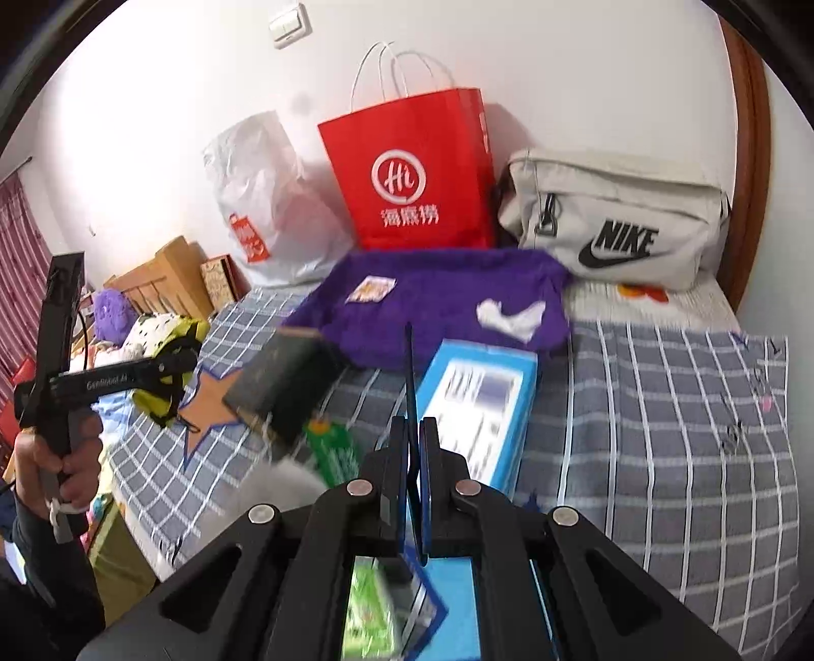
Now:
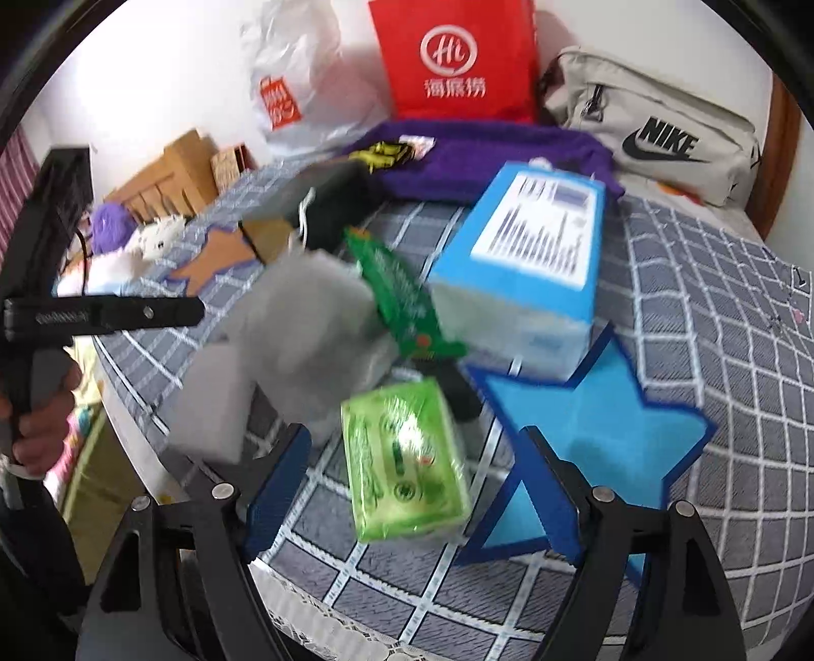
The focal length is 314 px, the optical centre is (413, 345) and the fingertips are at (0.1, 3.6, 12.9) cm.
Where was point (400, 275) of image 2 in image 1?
[353, 464]
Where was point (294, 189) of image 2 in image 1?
[263, 369]
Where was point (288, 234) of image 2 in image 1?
[260, 423]
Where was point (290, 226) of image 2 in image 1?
[261, 417]
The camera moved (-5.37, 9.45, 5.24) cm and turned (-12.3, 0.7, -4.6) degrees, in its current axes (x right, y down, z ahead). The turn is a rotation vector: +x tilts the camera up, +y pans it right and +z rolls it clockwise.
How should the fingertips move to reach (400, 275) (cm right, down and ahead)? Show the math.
Match in image 1: (353, 464)
Lens distortion: too large to triangulate
Depth by eye ~ 21.8 cm
Right of the camera = (x - centre x) * depth / focal length = (400 - 413) * 21.8 / 314 = -0.9 cm
Down from the camera = (y - centre y) * depth / focal length = (275 - 345) * 21.8 / 314 = -4.9 cm
From the fingertips = (right, down, depth) - fingertips = (-0.9, -4.9, 21.8) - (0.1, 3.6, 12.9) = (-1.0, -8.5, 8.9) cm
Between the fingers? no
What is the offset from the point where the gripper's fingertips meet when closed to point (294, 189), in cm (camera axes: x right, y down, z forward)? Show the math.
Match in image 1: (263, 369)
Lens distortion: too large to triangulate
Depth by eye ~ 24.9 cm
Right of the camera ~ -11.0 cm
Down from the camera ~ -14.4 cm
From the fingertips = (right, down, depth) - fingertips = (-11.0, -14.4, 24.9) - (0.1, 3.6, 12.9) = (-11.1, -18.0, 12.0) cm
Between the fingers? no
